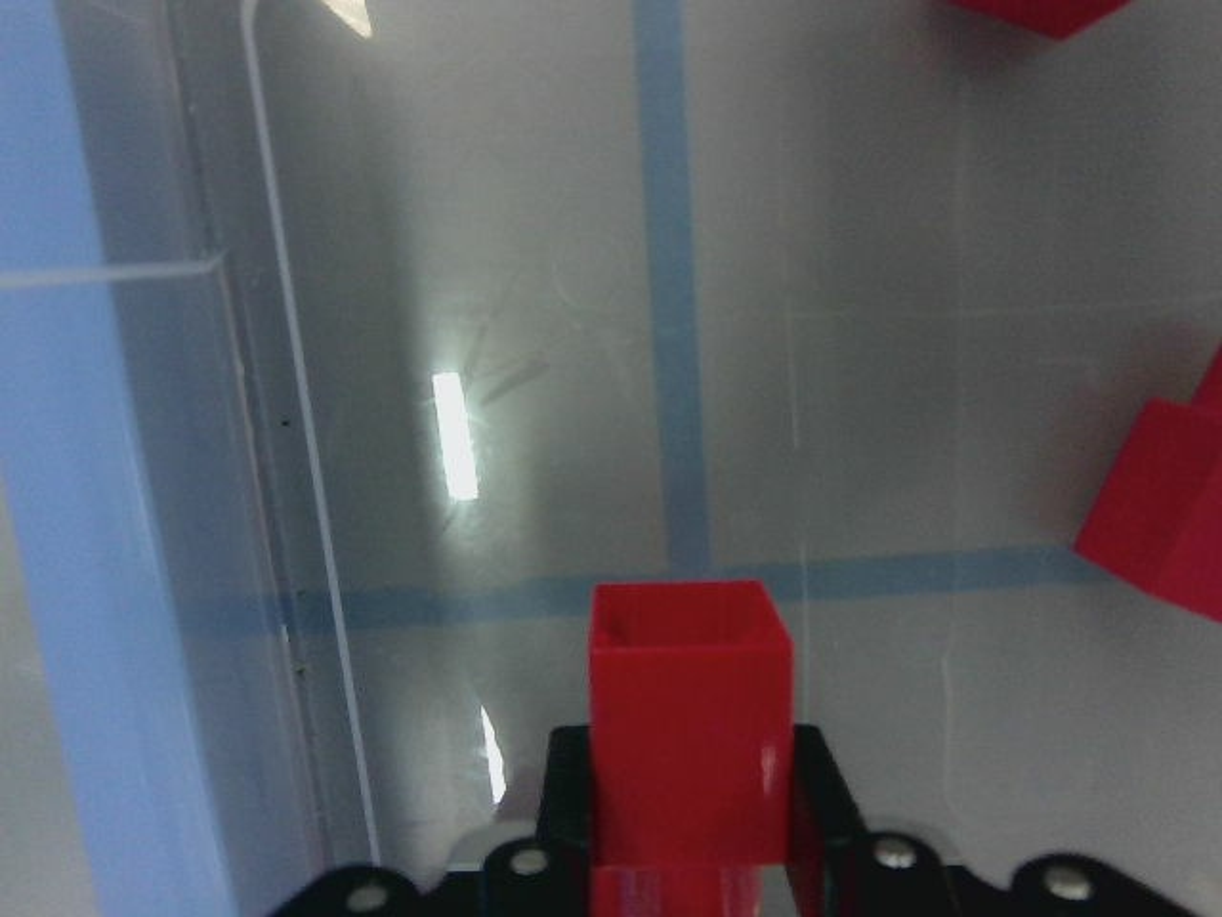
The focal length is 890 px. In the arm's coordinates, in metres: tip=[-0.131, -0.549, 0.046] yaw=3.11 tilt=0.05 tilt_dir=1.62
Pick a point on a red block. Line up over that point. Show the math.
Red block: pixel (1152, 530)
Going straight down, the gripper lands at: (684, 779)
Offset right in the image ≈ 0.092 m
Offset up in the image ≈ 0.040 m
Image right, in the arm's axes = (cos(yaw), sin(yaw)) = (cos(3.11), sin(3.11)) = (-1.000, 0.032)
Image up, in the arm's axes = (-sin(yaw), cos(yaw)) = (-0.032, -1.000)
Move = offset right * image right + offset up * image up = 0.092 * (-1.000, 0.032) + 0.040 * (-0.032, -1.000) = (-0.093, -0.037) m
Target = tip + move = (-0.131, -0.549) + (-0.093, -0.037) = (-0.224, -0.586) m
Distance to move = sqrt((-0.093)^2 + (-0.037)^2) = 0.100 m
Lined up before the move (within 0.02 m)? 0.100 >= 0.02, so no
